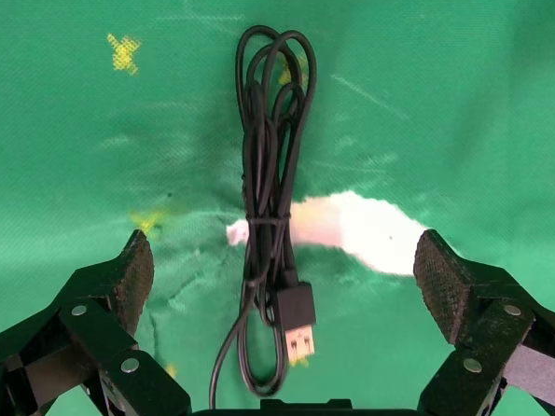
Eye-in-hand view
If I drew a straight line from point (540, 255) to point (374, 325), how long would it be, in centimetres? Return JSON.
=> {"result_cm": 8.8}
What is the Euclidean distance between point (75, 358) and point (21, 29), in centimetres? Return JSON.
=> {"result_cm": 13.8}
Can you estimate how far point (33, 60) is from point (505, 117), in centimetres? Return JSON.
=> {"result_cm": 20.7}
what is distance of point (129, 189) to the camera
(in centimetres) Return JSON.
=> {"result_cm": 17.4}
